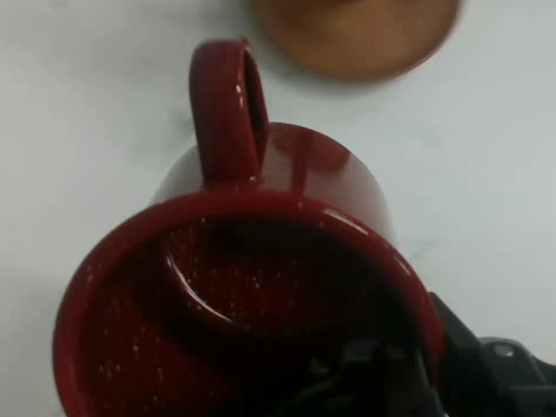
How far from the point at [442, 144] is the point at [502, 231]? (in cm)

6.9

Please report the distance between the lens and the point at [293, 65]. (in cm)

46.9

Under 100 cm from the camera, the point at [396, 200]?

yes

